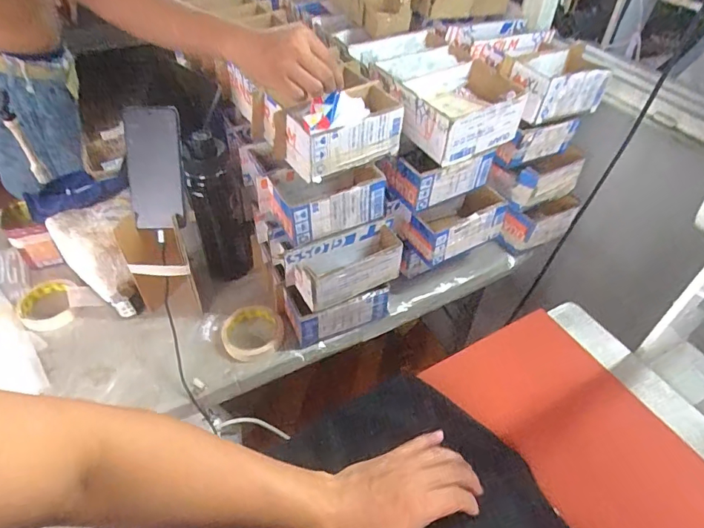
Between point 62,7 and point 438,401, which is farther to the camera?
point 62,7

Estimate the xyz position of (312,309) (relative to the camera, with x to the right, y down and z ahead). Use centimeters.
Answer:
(-5.9, 6.8, 69.8)

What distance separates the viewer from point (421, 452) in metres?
0.474

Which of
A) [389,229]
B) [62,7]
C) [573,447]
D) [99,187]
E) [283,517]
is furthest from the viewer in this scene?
[62,7]

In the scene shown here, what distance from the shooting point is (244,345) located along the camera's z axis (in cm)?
74.9

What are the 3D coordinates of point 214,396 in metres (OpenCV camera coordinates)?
(-0.207, 0.200, 0.707)

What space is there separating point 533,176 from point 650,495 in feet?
1.694

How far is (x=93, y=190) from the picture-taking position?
2.765 feet

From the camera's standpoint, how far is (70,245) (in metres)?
0.768

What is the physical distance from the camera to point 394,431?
52.9cm

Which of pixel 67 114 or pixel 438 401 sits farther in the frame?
pixel 67 114

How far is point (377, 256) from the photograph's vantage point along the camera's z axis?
688 millimetres

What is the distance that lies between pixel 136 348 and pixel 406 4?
722 mm

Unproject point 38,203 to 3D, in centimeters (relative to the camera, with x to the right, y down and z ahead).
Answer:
(-56.0, -10.8, 83.8)

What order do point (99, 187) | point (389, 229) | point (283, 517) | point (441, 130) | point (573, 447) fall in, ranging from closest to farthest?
point (283, 517), point (573, 447), point (441, 130), point (389, 229), point (99, 187)

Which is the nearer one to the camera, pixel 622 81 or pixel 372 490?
pixel 372 490

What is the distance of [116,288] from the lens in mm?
789

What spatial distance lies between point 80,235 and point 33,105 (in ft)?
1.703

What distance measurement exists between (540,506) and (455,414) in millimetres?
116

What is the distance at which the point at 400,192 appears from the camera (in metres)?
0.763

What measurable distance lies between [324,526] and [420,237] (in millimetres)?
466

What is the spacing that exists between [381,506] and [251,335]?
406 mm

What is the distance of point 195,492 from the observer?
34.8cm
